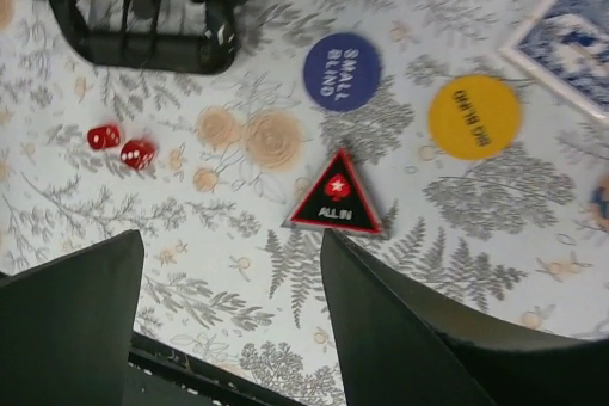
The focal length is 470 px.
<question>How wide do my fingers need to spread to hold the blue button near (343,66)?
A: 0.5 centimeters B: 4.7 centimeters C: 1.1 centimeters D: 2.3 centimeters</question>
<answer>B</answer>
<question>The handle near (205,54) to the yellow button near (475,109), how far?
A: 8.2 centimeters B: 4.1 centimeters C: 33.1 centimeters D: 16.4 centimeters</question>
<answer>D</answer>
